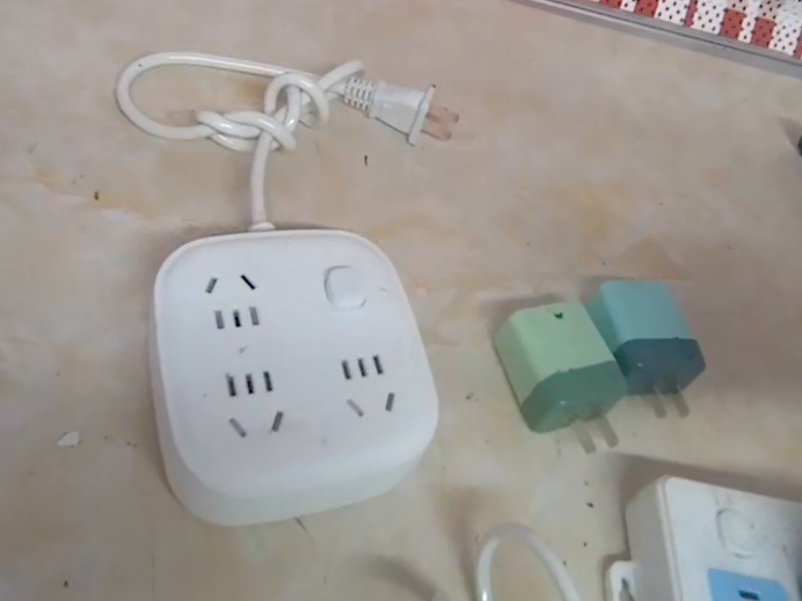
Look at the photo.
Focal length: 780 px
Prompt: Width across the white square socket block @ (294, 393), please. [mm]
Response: Around 100 millimeters, I'd say.

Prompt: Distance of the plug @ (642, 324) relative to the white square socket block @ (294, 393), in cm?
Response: Straight line: 16.7 centimeters.

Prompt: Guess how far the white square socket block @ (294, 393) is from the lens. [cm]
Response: 27.4 centimeters from the camera.

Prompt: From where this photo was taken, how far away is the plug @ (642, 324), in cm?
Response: I'd say 35.6 centimeters.

